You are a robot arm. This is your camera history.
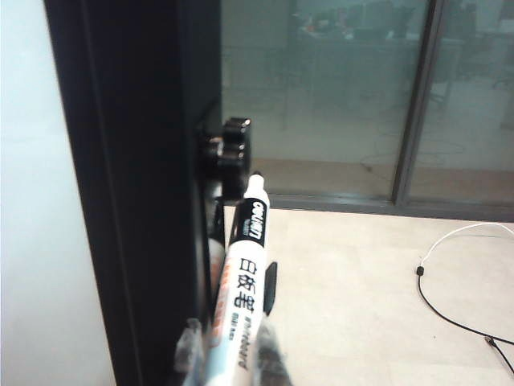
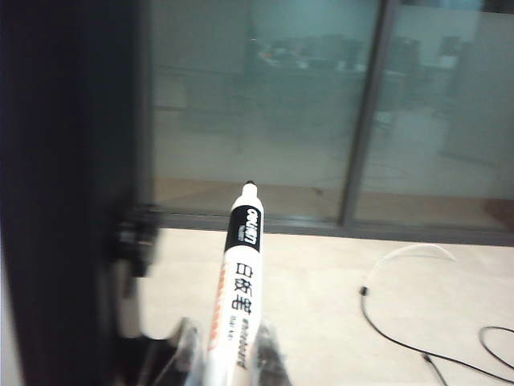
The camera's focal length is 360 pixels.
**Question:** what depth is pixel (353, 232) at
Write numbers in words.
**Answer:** Two hundred two centimetres

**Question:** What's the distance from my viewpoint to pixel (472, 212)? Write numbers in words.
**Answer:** Two hundred one centimetres

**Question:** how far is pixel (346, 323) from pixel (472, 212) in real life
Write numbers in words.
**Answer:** One hundred ten centimetres

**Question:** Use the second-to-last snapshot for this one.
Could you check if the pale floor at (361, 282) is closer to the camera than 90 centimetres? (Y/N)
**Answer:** N

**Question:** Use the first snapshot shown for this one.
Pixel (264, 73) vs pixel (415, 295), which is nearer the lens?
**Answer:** Pixel (415, 295)

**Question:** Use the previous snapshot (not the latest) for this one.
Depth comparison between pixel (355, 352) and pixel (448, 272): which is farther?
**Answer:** Pixel (448, 272)

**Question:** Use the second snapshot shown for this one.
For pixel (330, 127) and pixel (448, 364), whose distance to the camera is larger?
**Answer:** Pixel (330, 127)

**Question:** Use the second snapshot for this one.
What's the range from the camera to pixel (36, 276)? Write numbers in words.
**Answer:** Ten centimetres

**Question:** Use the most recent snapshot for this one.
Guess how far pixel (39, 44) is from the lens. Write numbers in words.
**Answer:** Eight centimetres

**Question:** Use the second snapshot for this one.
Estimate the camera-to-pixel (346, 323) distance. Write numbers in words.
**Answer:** One hundred forty-one centimetres

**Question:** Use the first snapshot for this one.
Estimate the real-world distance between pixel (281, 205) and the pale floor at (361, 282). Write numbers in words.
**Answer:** Sixty-four centimetres

